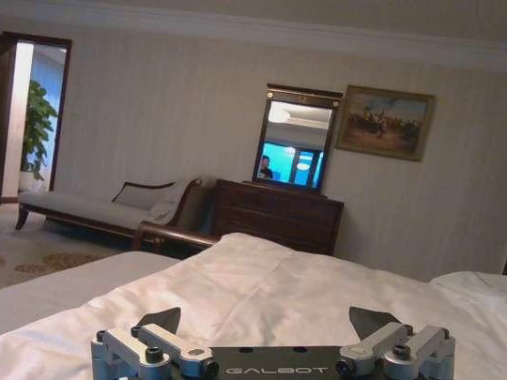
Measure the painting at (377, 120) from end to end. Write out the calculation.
Actual size ~ 76.0 cm
Edges: (343, 115), (427, 128)
Apparent size = sqrt((427 - 343)**2 + (128 - 115)**2) = 85 px
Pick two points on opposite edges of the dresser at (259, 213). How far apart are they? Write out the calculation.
Actual size ~ 110.4 cm
Edges: (214, 205), (338, 227)
Apparent size = sqrt((338 - 214)**2 + (227 - 205)**2) = 126 px
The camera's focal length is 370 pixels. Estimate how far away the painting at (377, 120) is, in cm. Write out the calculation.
Depth = focal length * actual size / apparent size = 370 * 76.0 / 85 = 330.8 cm
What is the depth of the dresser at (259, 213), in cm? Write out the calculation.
Depth = focal length * actual size / apparent size = 370 * 110.4 / 126 = 324.2 cm
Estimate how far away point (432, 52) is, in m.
3.26
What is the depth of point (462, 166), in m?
3.29
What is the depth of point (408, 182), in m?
3.40
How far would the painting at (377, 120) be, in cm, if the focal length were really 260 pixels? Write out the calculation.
Depth = focal length * actual size / apparent size = 260 * 76.0 / 85 = 232.5 cm
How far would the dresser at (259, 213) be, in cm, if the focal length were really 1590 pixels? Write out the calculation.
Depth = focal length * actual size / apparent size = 1590 * 110.4 / 126 = 1393.1 cm
